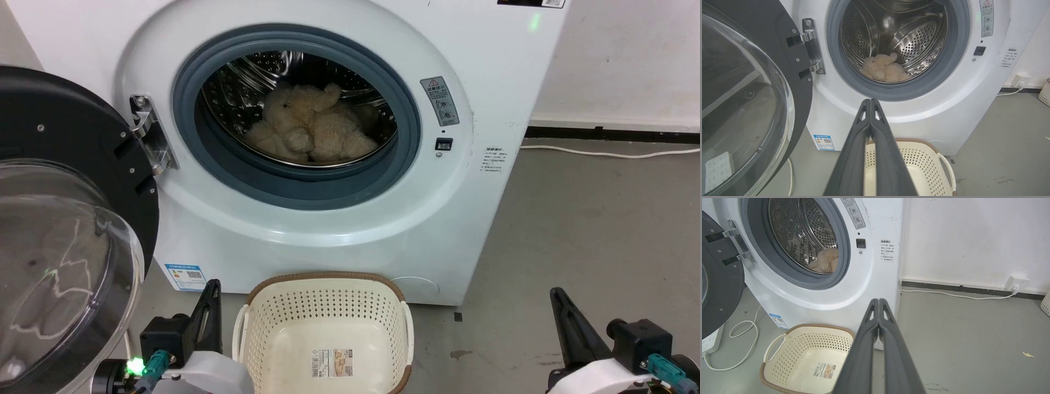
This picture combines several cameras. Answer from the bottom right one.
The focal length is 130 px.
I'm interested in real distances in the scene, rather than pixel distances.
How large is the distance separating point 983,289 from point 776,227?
113.2 centimetres

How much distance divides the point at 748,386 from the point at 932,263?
1103 millimetres

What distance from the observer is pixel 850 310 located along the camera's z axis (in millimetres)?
463

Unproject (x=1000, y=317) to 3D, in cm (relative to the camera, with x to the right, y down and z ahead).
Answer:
(70.6, 12.4, 72.0)

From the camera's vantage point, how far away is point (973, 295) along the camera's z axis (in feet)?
2.80

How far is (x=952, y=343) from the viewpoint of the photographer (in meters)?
0.63

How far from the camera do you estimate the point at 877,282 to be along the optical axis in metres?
0.36

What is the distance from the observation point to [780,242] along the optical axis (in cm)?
48.8

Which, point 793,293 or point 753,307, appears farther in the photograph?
point 753,307

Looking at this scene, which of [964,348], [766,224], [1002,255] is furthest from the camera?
[1002,255]

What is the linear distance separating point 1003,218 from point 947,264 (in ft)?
1.07

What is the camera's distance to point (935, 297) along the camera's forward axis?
88.0 centimetres

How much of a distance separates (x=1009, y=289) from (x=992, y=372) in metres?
0.57

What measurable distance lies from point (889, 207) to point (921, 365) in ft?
1.91

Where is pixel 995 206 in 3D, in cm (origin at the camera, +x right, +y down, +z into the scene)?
(56.7, -41.4, 58.8)

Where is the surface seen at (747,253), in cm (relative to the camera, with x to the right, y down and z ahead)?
(-43.0, -13.8, 43.4)

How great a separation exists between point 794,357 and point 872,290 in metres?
0.47

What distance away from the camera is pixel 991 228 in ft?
2.12

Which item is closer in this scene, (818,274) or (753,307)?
(818,274)

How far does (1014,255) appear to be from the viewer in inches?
27.25

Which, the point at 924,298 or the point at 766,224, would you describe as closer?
the point at 766,224

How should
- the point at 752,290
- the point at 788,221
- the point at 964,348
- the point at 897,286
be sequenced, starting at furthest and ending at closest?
the point at 964,348, the point at 752,290, the point at 788,221, the point at 897,286

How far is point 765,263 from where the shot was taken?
0.45 meters
